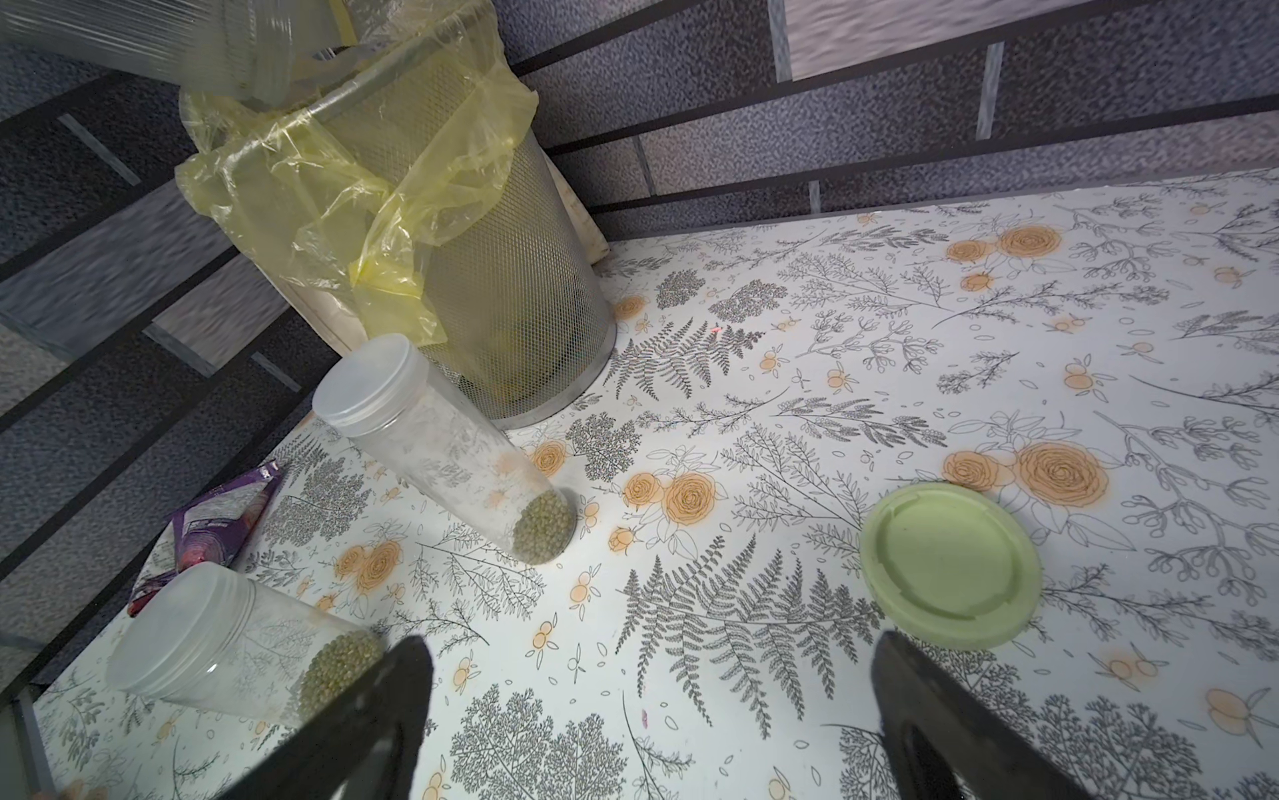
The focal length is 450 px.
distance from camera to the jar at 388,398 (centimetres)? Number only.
21.7
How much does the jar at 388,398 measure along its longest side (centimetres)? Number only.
18.5
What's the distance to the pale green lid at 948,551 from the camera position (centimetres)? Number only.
24.1
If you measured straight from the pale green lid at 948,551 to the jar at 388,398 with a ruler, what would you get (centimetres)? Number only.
29.9
